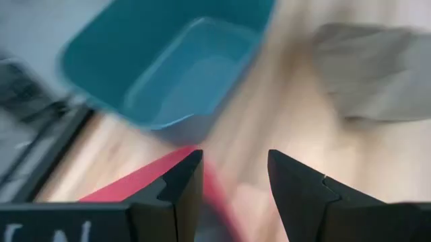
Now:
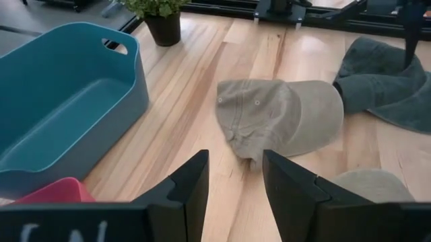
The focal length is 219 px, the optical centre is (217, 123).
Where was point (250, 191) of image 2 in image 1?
[366, 164]
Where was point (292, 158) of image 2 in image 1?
[411, 129]
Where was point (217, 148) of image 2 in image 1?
[321, 114]
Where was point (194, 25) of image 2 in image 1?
out of view
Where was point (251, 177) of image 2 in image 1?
[364, 148]
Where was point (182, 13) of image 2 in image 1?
out of view
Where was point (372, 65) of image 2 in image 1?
out of view
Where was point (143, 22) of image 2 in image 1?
out of view
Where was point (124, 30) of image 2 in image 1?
out of view
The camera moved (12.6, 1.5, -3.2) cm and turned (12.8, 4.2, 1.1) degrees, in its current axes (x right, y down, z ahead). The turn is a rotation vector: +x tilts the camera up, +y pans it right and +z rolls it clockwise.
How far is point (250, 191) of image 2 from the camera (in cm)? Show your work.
Match in image 1: (366, 164)
Lens distortion: small
With the camera's turn undone = (366, 164) rotated by (-12.8, -4.2, -1.1) degrees = (354, 212)
Disparity in x = 354 - 250 = 104 px
Pixels from centre = 354 - 217 = 137 px
Depth = (focal length * move right - pixels from centre * move ahead) / disparity = (219 * 12.6 - 137 * (-3.2)) / 104 = (2759.4 - (-438.4)) / 104 = 3197.8 / 104 = 30.7 cm
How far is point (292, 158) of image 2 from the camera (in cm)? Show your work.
Match in image 1: (411, 129)
Lens distortion: small
With the camera's turn undone = (411, 129) rotated by (-12.8, -4.2, -1.1) degrees = (390, 174)
Disparity in x = 390 - 292 = 98 px
Pixels from centre = 390 - 217 = 173 px
Depth = (focal length * move right - pixels from centre * move ahead) / disparity = (219 * 12.6 - 173 * (-3.2)) / 98 = (2759.4 - (-553.6)) / 98 = 3313 / 98 = 33.8 cm
